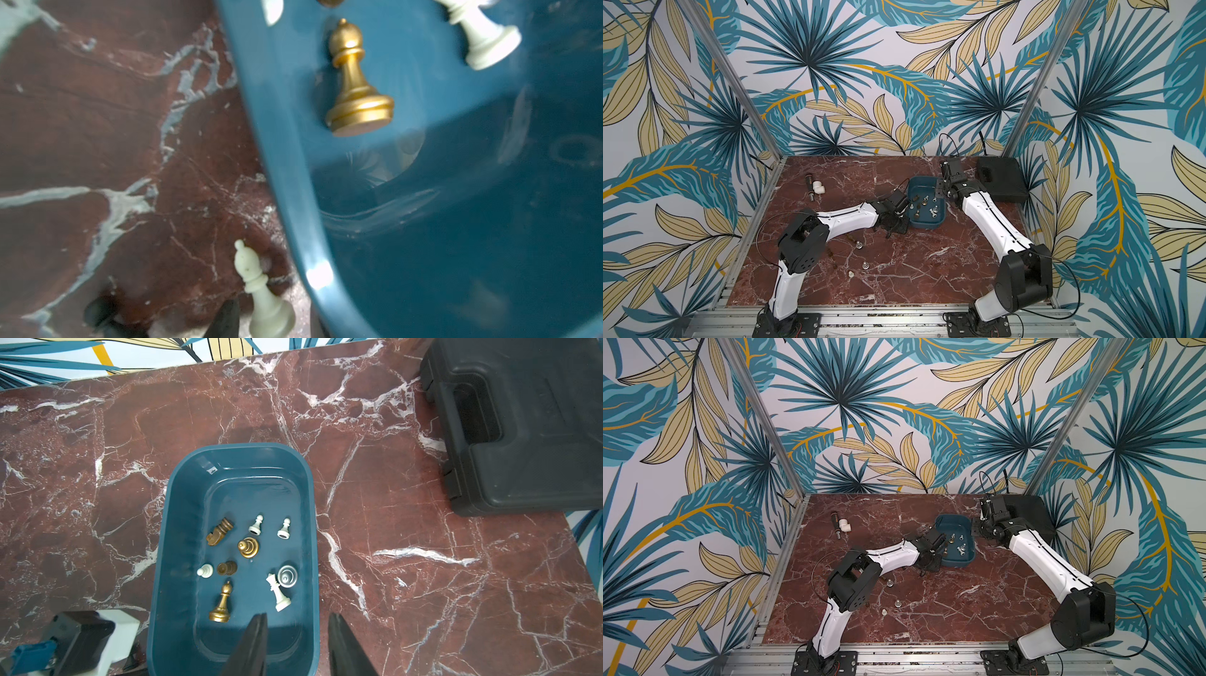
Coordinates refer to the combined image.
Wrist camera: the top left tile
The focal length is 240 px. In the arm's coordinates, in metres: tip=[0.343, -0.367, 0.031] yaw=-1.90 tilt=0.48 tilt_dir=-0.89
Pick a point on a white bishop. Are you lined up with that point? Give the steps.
White bishop: pixel (265, 294)
Spot straight below the gripper: (274, 308)
Error right in the picture ≈ -0.003 m
Error up in the picture ≈ 0.004 m
Picture right, in the arm's axes = (cos(yaw), sin(yaw)) = (cos(-1.90), sin(-1.90)) = (-0.323, -0.946)
Picture up, in the arm's axes = (-sin(yaw), cos(yaw)) = (0.946, -0.323)
Move = error right × picture right + error up × picture up = -0.003 × (-0.323, -0.946) + 0.004 × (0.946, -0.323) = (0.005, 0.002) m
Target = tip + move = (0.343, -0.367) + (0.005, 0.002) = (0.348, -0.365) m
Length of the move = √(0.005² + 0.002²) = 0.005 m
Lined up (within 0.02 m)? 0.005 < 0.02, so yes
